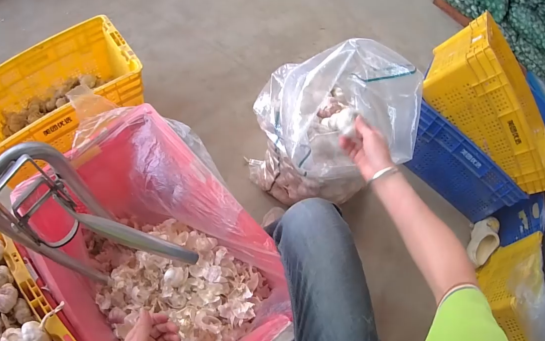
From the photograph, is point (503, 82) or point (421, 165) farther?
point (421, 165)

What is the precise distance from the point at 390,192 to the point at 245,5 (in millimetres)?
1459

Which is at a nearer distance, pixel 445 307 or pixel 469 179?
pixel 445 307

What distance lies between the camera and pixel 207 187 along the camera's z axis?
0.64 metres

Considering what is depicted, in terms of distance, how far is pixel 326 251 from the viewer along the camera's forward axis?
0.43 meters

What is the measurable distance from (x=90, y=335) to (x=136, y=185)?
0.37 m

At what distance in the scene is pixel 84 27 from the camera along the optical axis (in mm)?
856

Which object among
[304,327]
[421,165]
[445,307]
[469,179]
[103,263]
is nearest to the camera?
[445,307]

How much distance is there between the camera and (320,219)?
445mm

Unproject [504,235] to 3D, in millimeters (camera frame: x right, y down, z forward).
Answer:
(1045, 283, 1061)

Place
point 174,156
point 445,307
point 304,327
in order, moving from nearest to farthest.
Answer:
1. point 445,307
2. point 304,327
3. point 174,156

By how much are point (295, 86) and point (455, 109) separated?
25.33 inches

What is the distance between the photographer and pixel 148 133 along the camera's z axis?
2.193 feet

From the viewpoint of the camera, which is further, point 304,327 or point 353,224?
point 353,224

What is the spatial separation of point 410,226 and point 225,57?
3.872 ft

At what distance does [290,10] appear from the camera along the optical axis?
61.81 inches

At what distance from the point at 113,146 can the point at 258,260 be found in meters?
0.44

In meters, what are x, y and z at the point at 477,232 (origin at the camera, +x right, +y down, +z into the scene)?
(0.890, 0.262, 1.088)

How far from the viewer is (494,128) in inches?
32.24

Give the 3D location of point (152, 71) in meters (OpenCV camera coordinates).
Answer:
(-0.521, -0.440, 1.234)

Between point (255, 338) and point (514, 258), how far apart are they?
1.03 metres

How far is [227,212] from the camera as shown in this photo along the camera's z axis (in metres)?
0.61

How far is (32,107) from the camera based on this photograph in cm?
89.2
